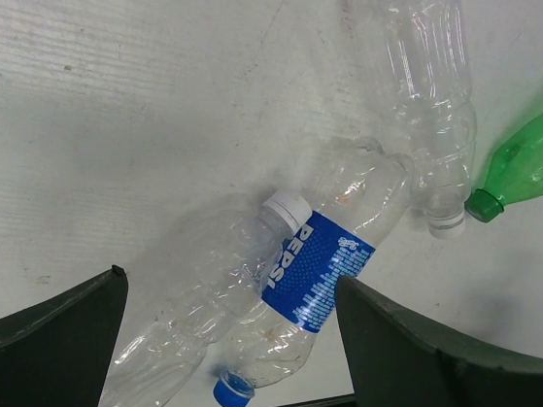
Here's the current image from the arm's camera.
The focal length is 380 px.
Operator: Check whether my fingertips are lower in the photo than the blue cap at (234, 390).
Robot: No.
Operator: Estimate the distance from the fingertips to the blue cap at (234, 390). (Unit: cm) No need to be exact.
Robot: Estimated at 18 cm.
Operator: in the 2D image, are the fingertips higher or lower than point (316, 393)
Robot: The fingertips are higher in the 2D image.
